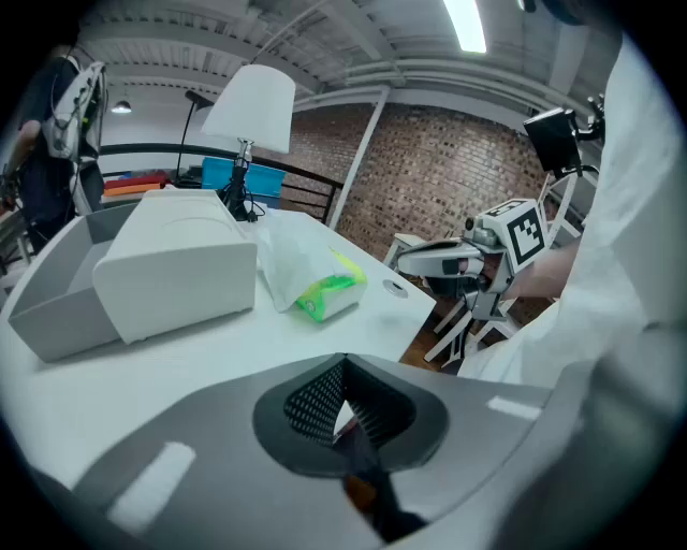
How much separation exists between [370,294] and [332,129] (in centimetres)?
309.4

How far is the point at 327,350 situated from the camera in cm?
17.1

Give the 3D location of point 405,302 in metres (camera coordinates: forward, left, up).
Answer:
(0.326, -0.128, -0.058)

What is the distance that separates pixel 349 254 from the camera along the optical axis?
440 mm

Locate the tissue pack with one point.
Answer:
[317,278]

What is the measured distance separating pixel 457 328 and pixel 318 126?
12.171 ft

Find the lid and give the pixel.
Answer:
(177,269)

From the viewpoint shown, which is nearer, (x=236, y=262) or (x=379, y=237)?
(x=236, y=262)

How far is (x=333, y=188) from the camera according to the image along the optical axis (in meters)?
2.15

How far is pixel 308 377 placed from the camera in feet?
0.24

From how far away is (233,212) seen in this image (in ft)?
1.22

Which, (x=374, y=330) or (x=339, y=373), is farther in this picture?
(x=374, y=330)

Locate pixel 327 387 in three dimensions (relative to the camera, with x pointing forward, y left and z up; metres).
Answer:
(0.081, 0.009, -0.064)

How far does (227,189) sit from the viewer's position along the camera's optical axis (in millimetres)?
356

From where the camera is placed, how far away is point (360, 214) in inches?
86.15

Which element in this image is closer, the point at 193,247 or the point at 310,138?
the point at 193,247

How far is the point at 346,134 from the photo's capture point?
2050 millimetres

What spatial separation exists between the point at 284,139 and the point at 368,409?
513mm

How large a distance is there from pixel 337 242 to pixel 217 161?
2.282 feet
